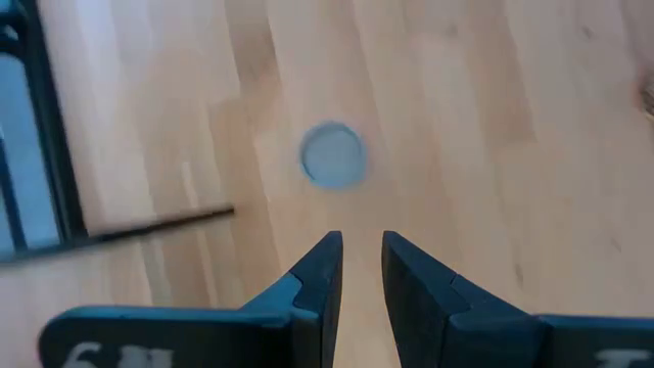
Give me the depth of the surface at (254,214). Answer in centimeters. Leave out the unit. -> 37.2
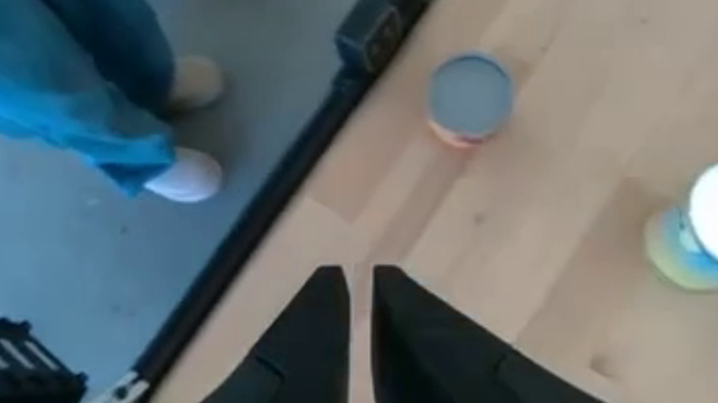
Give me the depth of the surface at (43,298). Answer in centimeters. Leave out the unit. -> 137.9
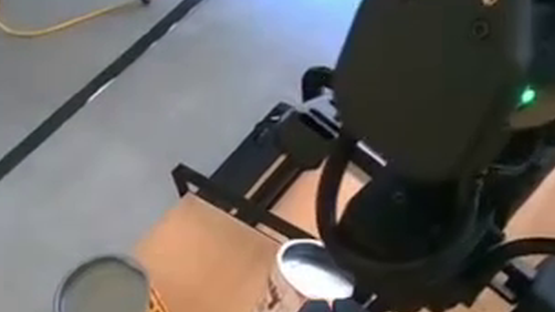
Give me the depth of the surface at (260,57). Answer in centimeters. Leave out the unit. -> 215.4
